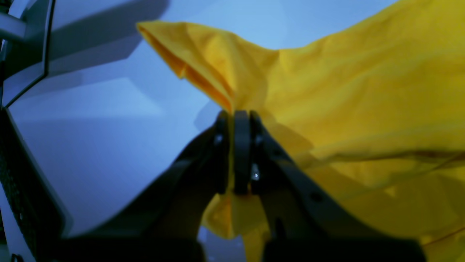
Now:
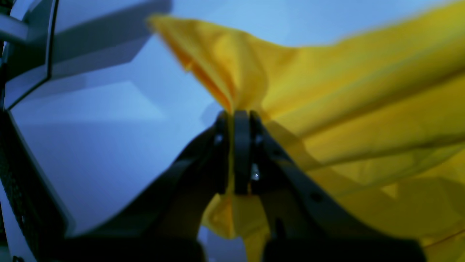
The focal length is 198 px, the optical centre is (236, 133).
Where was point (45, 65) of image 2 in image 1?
[42, 62]
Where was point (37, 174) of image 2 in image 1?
[36, 172]
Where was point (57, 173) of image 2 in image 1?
[55, 171]
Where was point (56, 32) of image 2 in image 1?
[53, 30]
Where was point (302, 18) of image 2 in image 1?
[301, 13]
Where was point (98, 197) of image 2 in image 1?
[96, 195]
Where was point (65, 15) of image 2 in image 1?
[61, 13]
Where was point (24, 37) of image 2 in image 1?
[22, 34]
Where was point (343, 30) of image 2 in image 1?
[343, 25]
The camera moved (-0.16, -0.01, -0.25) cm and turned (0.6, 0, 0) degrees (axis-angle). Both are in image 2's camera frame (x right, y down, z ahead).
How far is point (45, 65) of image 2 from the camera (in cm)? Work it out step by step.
Match in image 1: (42, 62)
Lens distortion: small
With the camera's turn undone = (42, 62) rotated by (-0.6, 0, 0) degrees = (43, 64)
Parallax in x = 43 - 45 = -2 px, too small to triangulate
Estimated depth: about 40.2 cm
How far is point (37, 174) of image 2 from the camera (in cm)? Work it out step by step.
Match in image 1: (36, 172)
Lens distortion: small
With the camera's turn undone = (36, 172) rotated by (-0.6, 0, 0) degrees = (36, 174)
Parallax in x = 36 - 37 = -1 px, too small to triangulate
Estimated depth: about 37.5 cm
